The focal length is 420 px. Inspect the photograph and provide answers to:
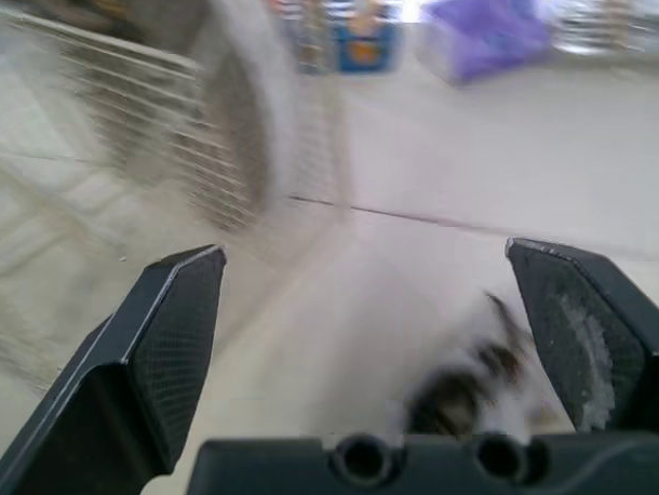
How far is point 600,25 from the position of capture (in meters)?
0.424

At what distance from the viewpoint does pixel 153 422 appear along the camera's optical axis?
6.5 cm

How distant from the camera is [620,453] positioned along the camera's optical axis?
0.156 feet

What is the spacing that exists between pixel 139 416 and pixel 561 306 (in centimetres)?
7.5

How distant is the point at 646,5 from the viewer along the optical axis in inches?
15.51

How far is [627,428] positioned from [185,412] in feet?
0.234

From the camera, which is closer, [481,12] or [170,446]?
[170,446]

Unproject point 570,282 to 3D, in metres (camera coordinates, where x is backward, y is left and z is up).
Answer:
(-0.075, -0.044, -0.006)

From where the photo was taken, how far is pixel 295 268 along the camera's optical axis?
13.69 inches

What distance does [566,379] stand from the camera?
0.077 metres

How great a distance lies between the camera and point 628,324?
0.061 m

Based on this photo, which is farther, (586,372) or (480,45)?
(480,45)

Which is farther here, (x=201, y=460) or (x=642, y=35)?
(x=642, y=35)

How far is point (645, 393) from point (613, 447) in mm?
16

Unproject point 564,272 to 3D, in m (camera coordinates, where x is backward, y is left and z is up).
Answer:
(-0.077, -0.044, -0.005)

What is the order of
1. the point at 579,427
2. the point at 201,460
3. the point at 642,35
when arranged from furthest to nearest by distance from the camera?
the point at 642,35, the point at 579,427, the point at 201,460

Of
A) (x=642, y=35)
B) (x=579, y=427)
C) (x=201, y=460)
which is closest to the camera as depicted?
(x=201, y=460)

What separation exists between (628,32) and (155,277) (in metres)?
0.532

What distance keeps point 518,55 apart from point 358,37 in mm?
179

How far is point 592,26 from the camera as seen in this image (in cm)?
42.8

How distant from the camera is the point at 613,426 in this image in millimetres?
62

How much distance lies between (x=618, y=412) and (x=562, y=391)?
1.6cm

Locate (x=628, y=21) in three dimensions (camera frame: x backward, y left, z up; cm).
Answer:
(-41.1, -30.0, 22.7)
